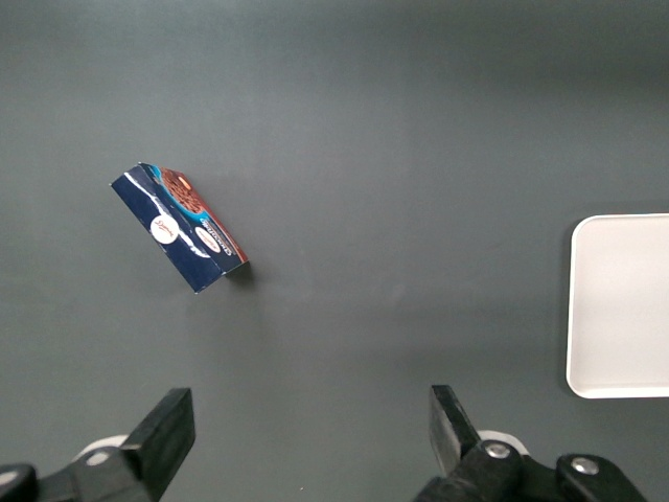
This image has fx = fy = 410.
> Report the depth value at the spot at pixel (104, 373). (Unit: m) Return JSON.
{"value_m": 0.600}
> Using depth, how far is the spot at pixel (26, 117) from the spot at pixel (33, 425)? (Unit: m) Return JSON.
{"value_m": 0.451}
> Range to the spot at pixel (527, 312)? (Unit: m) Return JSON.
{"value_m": 0.580}
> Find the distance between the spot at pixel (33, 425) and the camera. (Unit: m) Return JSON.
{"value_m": 0.611}
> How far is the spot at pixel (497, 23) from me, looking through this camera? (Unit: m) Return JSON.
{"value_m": 0.534}
